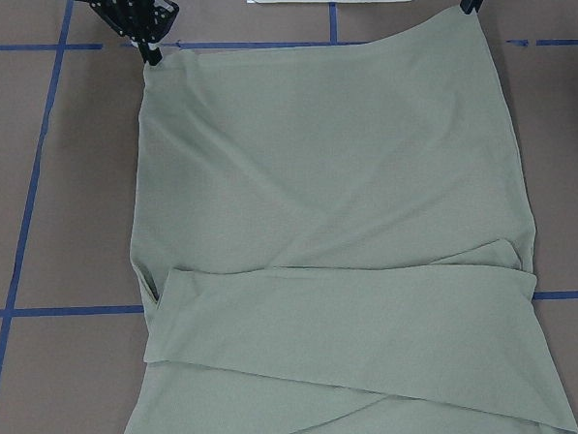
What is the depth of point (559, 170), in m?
0.93
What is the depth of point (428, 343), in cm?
81.0
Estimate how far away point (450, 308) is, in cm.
82.2
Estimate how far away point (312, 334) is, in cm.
81.0
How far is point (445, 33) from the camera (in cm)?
91.5
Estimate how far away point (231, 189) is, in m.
0.89
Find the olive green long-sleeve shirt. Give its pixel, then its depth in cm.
(342, 354), 80.0 cm
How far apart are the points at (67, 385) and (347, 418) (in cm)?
32.9
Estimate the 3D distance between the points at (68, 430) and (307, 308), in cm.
30.0
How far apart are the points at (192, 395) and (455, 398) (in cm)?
30.6
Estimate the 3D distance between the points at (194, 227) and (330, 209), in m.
0.18
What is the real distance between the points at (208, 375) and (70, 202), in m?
0.30
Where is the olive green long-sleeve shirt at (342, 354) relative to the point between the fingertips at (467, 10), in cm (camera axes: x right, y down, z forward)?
-16.0, 43.8, -8.7
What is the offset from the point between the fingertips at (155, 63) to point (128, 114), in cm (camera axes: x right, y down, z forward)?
-3.1, 7.6, -2.1
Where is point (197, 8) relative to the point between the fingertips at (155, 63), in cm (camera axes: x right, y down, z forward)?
4.1, -9.9, 6.6
